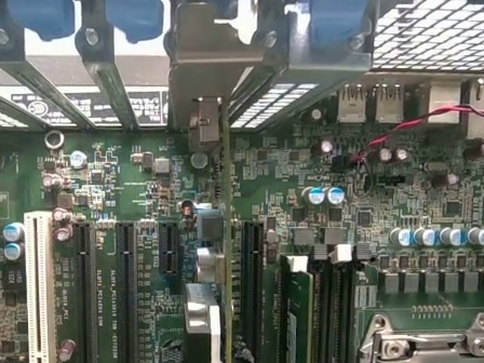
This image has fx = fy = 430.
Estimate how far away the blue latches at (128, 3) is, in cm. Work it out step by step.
Actual size ~ 1.2 cm
Opposite edges: (106, 4), (162, 3)
Size in the image = sqrt((162 - 106)**2 + (4 - 3)**2) = 56 px
Distance = focal length * actual size / size in the image = 430 * 1.2 / 56 = 9.2 cm
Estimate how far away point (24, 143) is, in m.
0.204
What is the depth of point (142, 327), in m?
0.213
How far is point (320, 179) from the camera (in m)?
0.211
